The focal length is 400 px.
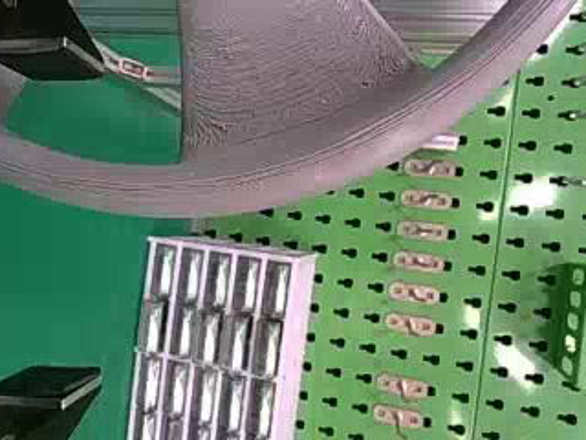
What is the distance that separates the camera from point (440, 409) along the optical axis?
0.597 meters

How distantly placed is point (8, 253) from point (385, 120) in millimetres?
385

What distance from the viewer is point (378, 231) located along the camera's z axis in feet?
2.065

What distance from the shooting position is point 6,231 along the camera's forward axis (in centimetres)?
35.5

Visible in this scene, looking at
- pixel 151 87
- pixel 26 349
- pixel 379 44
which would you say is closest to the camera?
pixel 379 44

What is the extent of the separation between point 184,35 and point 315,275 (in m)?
0.551

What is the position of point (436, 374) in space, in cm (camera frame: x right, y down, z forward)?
(22.1, 23.8, 60.1)

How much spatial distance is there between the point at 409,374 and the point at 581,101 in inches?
19.02

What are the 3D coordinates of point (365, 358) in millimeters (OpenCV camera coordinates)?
(115, 220, 625)

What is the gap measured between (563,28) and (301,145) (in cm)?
67.3

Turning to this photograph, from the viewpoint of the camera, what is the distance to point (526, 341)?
577 millimetres

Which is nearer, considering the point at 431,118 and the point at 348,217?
the point at 431,118

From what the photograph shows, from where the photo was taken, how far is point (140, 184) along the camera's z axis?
113mm

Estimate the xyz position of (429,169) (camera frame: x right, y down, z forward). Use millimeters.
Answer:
(213, -79, 617)

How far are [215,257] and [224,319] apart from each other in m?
0.084

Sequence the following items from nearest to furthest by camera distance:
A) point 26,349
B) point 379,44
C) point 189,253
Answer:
point 379,44
point 26,349
point 189,253

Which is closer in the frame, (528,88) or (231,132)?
(231,132)

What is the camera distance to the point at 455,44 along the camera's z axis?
227 millimetres

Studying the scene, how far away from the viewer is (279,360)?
506 mm

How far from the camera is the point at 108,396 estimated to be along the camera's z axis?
51.7 centimetres

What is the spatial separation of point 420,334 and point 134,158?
0.487 meters

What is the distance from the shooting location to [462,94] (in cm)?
10.6

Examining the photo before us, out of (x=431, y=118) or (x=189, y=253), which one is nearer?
(x=431, y=118)
